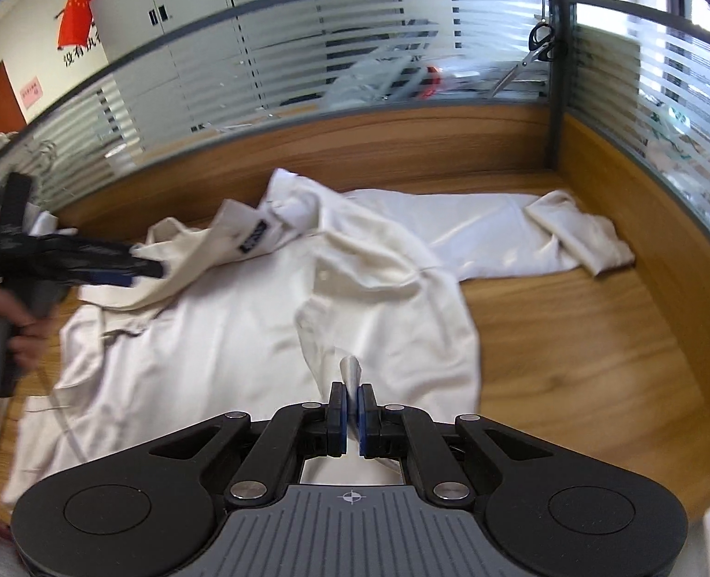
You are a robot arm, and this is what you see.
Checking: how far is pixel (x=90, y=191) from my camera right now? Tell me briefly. Roughly 51 centimeters.
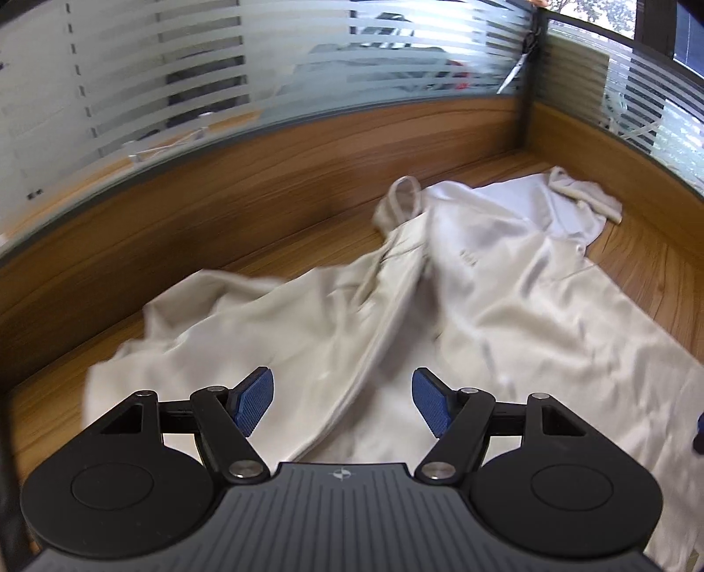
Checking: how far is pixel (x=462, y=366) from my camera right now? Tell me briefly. Roughly 26 centimeters.
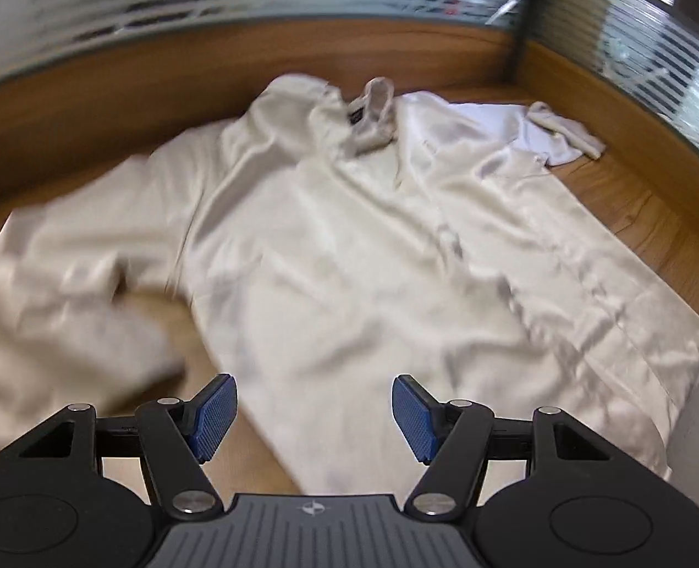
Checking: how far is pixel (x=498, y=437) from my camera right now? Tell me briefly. Roughly 9 centimeters.
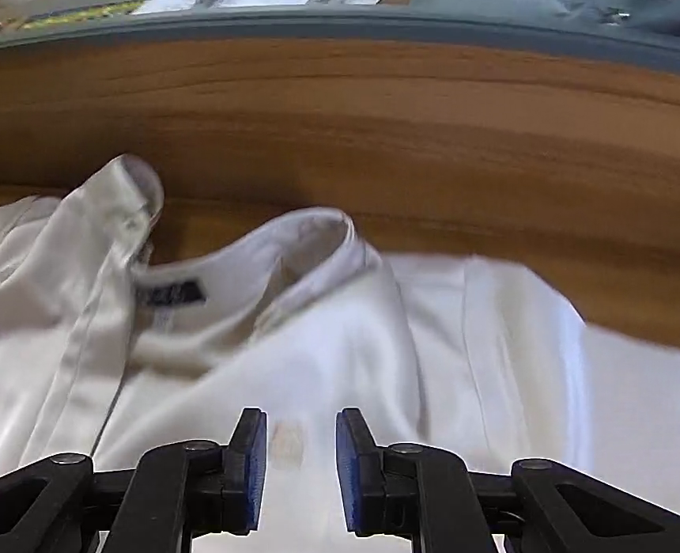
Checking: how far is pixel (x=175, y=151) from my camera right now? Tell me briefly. Roughly 36 centimeters.
